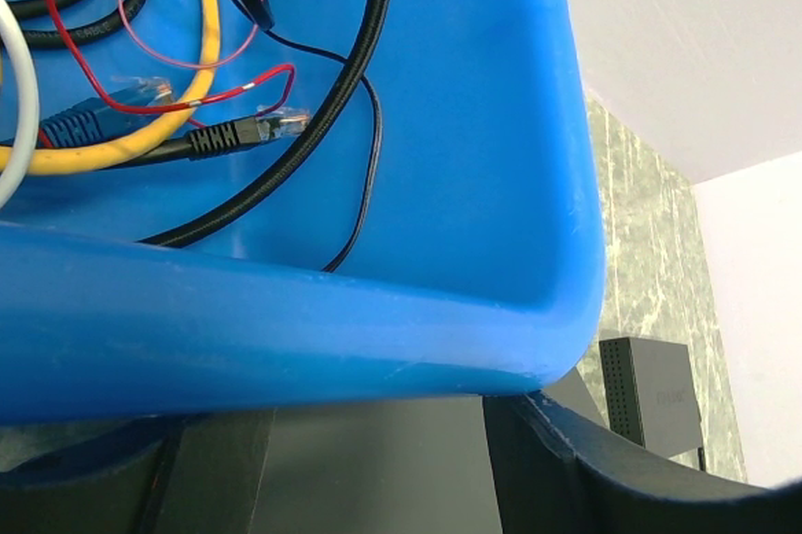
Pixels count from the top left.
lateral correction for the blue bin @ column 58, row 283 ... left
